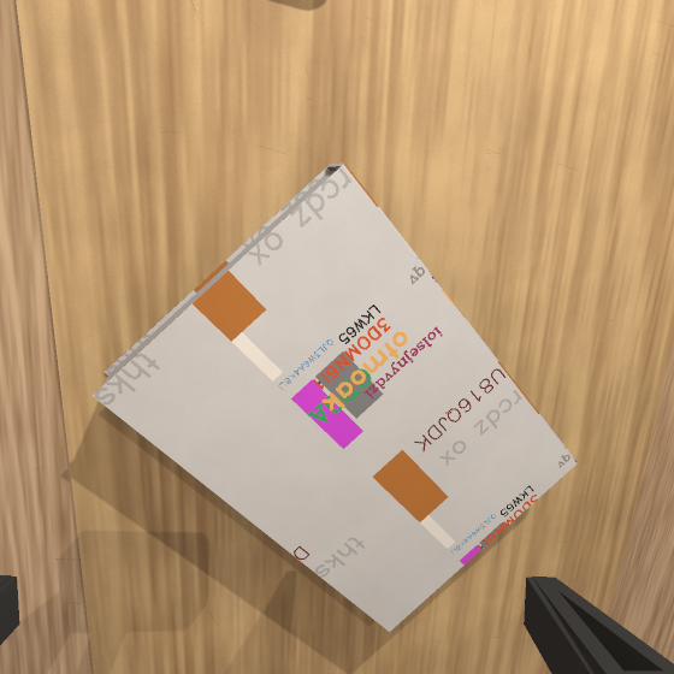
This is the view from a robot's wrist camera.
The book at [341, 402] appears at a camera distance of 25.2 centimeters.
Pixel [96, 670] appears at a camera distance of 29.8 centimeters.
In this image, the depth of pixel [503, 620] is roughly 36.5 centimeters.
